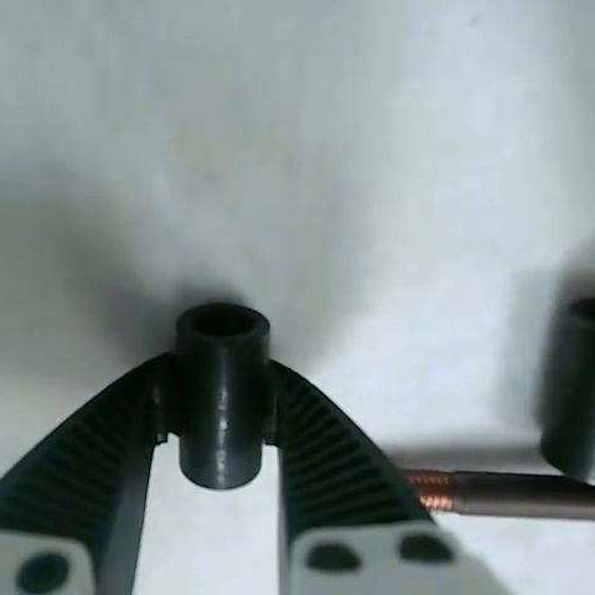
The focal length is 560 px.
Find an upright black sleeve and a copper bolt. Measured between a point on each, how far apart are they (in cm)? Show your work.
Upright black sleeve: at (221, 391), depth ≈ 11.9 cm
Copper bolt: at (508, 492), depth ≈ 14.7 cm
Difference in the image plane ≈ 8.1 cm
Depth difference = 14.7 - 11.9 = 2.8 cm
Straight-line distance = √(difference in the image plane² + depth difference²) = √(8.1² + 2.8²) = 8.6 cm
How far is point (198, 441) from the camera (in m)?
0.12
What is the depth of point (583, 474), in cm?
13.8
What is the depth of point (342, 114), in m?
0.12
